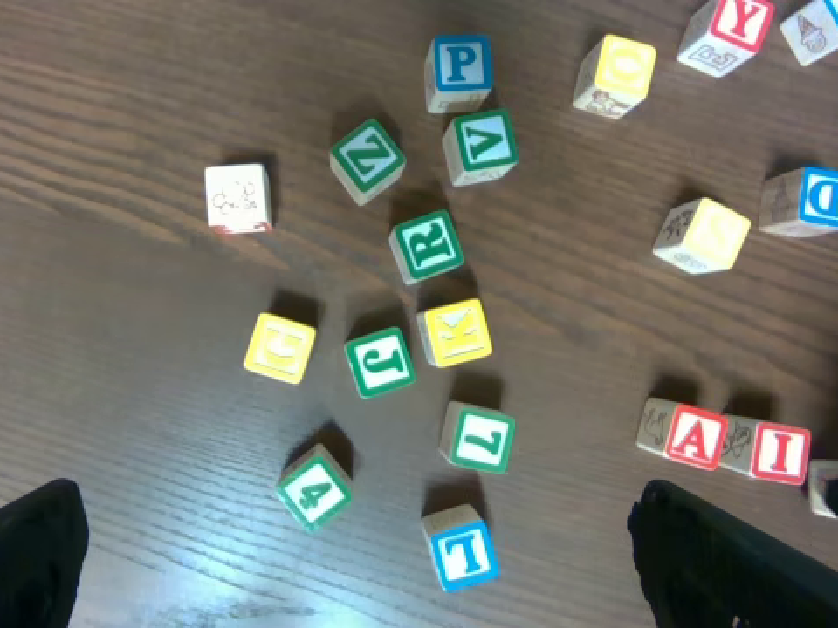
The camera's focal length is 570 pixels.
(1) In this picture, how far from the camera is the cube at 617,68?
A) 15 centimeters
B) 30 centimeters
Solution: B
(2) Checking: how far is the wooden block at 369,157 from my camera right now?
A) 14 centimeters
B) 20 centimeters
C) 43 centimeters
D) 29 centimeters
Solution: D
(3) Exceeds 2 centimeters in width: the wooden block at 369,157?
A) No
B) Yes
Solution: B
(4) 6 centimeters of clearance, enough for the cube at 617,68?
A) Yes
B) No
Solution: A
